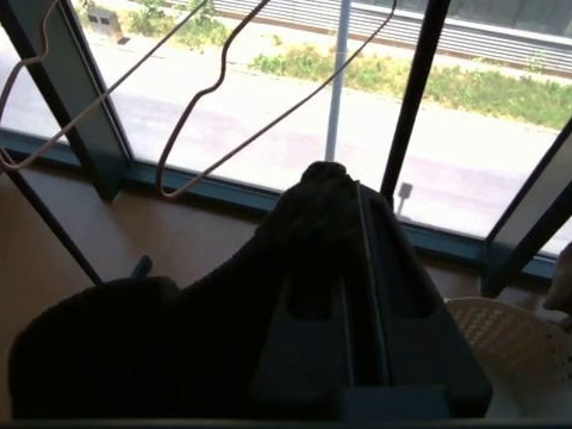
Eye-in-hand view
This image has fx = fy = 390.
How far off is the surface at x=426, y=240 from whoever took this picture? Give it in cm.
73.0 centimetres.
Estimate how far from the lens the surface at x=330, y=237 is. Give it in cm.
8.5 centimetres.
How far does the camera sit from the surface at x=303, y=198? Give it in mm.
97 millimetres.
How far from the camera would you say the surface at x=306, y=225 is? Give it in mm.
88 millimetres.
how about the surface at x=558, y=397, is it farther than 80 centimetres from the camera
No.
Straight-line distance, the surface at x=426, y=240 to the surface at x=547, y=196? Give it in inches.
9.9 inches.
